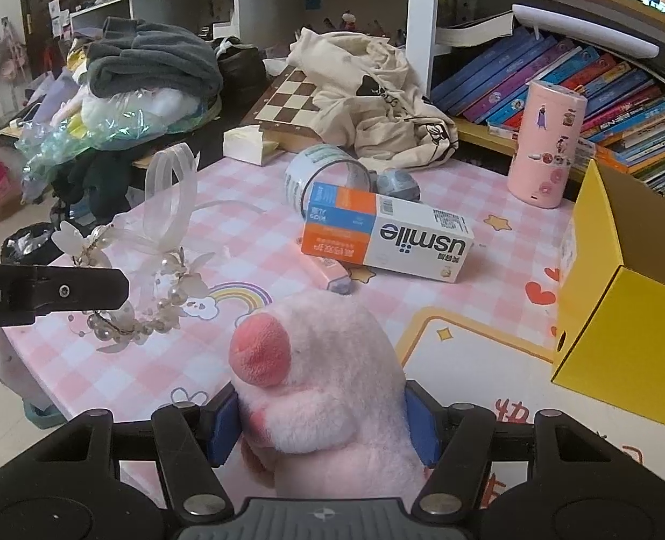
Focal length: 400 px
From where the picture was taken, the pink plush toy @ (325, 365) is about 115 mm away.
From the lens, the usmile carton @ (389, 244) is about 346 mm away.
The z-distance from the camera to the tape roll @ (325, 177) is 379 mm.
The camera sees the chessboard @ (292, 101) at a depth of 582 mm.
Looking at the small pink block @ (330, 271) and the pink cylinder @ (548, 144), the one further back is the pink cylinder.
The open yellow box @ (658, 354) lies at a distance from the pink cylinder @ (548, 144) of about 326 mm.
